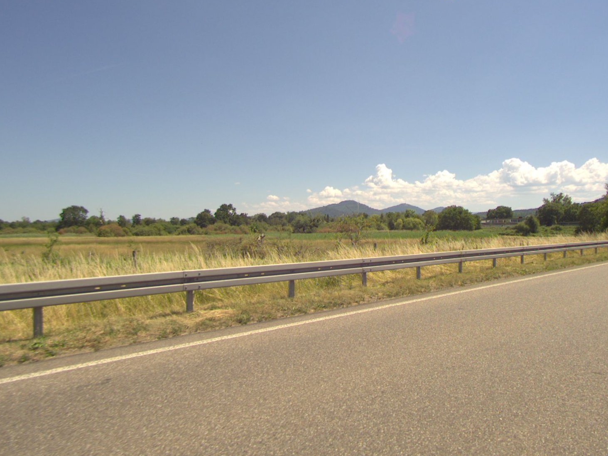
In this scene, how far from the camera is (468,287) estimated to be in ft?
31.1

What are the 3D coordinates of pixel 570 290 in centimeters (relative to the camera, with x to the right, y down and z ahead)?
(589, 133, 896)

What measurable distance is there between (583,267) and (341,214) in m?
13.9

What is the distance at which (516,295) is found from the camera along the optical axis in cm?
837

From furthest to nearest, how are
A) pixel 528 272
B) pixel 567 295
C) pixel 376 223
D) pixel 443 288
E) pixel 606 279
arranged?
pixel 376 223
pixel 528 272
pixel 606 279
pixel 443 288
pixel 567 295

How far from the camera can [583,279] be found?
10703 mm

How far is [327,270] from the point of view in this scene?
322 inches

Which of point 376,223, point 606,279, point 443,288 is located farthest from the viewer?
point 376,223

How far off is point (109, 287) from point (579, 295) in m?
8.71

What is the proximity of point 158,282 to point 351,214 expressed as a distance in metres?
20.3

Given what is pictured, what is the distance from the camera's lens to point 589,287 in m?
9.38

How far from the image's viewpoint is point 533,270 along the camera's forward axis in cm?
1247

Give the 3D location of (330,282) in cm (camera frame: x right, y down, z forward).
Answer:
(68, 133, 1056)

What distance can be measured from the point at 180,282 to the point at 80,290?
52.7 inches

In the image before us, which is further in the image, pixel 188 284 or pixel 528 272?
pixel 528 272

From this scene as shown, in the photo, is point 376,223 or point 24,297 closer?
point 24,297

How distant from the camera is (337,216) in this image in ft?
82.8

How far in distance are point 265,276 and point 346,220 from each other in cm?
1848

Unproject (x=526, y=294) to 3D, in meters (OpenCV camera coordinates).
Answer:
(4.66, 1.33, 8.54)

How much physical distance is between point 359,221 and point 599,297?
16860 millimetres

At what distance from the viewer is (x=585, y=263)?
14.7m

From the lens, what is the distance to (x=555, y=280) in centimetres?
1049
